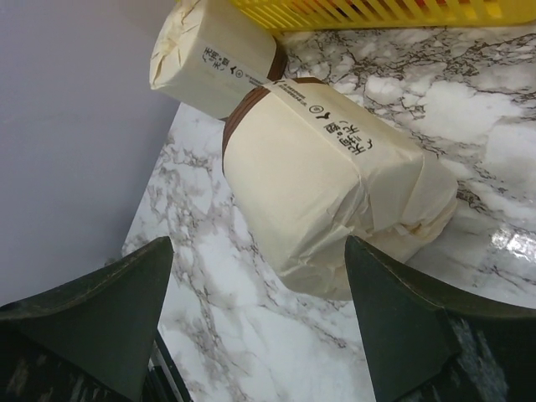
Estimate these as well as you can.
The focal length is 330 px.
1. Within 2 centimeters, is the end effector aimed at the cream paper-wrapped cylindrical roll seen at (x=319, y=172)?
No.
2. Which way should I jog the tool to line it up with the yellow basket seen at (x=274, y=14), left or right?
Pretty sure it's right.
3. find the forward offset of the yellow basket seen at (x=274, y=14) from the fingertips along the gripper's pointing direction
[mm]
About 284 millimeters.
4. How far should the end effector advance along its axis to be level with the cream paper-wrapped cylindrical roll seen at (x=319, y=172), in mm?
32 millimeters ahead.
